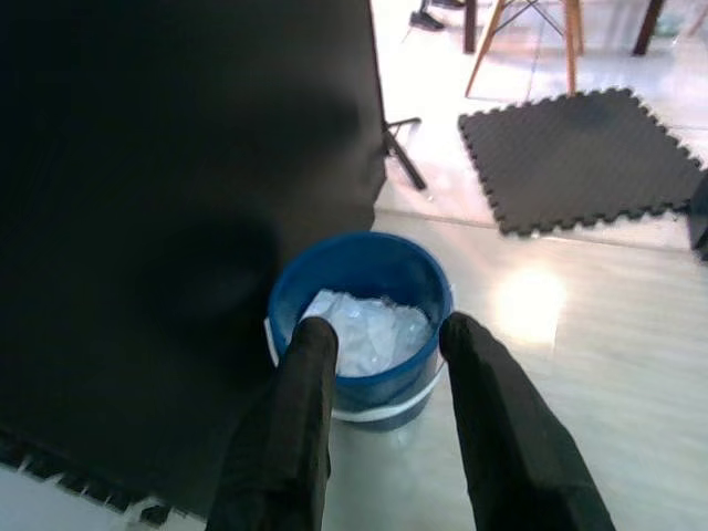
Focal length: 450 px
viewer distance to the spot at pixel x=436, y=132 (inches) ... 54
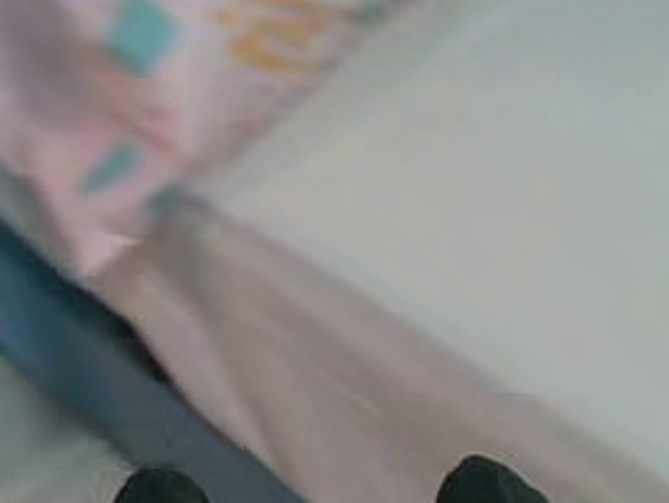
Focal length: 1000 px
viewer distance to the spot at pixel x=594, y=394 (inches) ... 21
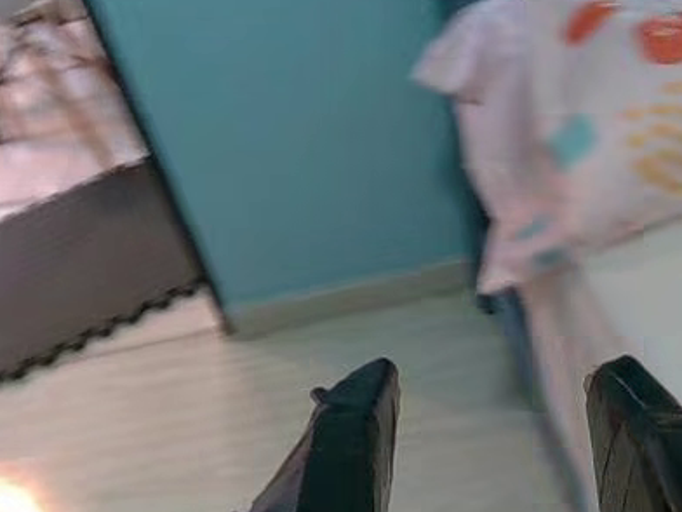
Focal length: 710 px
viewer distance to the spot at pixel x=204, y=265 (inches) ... 46
